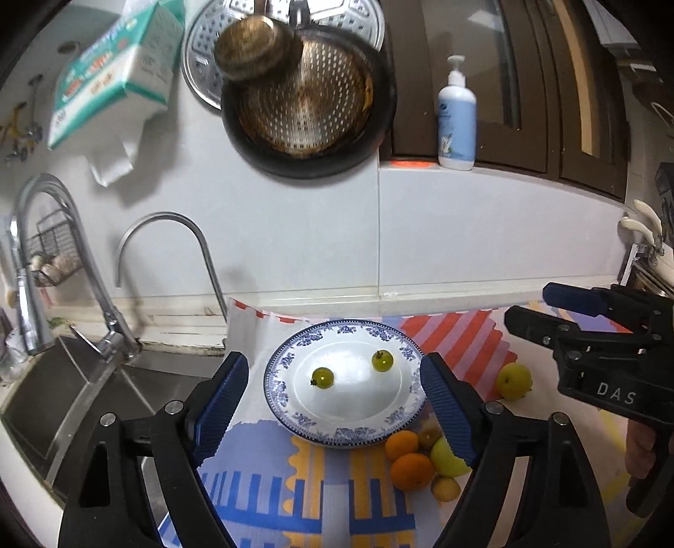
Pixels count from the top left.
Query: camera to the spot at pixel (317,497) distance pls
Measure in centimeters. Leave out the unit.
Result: 19.2
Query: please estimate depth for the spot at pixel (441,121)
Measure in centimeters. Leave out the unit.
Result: 30.2
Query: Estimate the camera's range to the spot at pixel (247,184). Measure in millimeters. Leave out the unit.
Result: 335
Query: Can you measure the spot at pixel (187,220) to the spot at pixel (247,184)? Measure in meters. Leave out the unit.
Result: 0.115
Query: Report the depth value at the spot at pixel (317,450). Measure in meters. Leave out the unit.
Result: 0.241
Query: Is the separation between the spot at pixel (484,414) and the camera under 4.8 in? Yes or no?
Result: Yes
